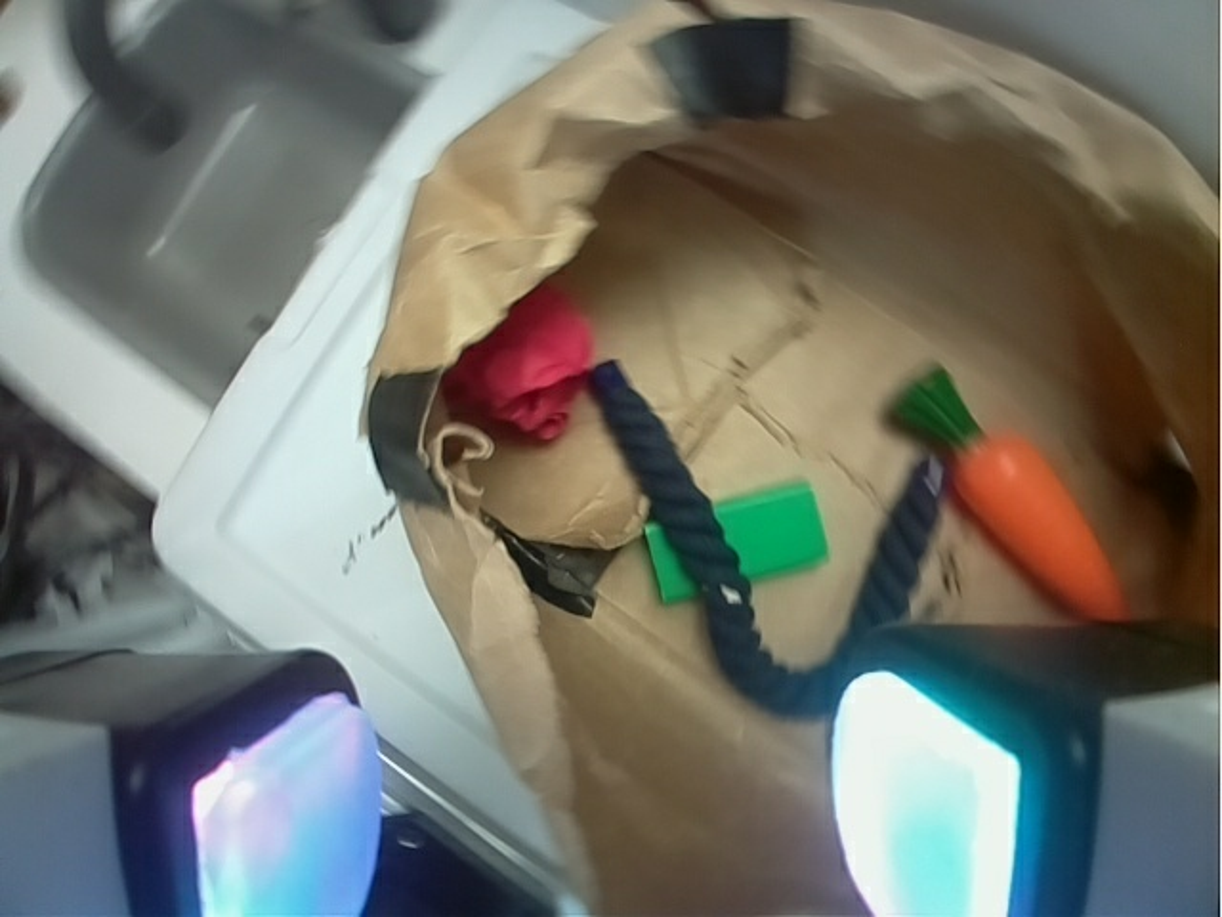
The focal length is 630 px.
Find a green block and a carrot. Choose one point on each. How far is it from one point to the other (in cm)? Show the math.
Green block: pixel (774, 526), depth: about 22.6 cm
Carrot: pixel (1003, 482), depth: about 21.4 cm
Gap across the image: about 8.1 cm
Depth gap = 22.6 - 21.4 = 1.2 cm
Total distance = sqrt(gap across the image^2 + depth gap^2) = sqrt(8.1^2 + 1.2^2) = 8.2 cm
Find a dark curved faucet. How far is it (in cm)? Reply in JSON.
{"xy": [128, 96], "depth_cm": 20.5}
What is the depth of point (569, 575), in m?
0.239
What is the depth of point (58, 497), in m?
0.266
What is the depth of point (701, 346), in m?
0.246
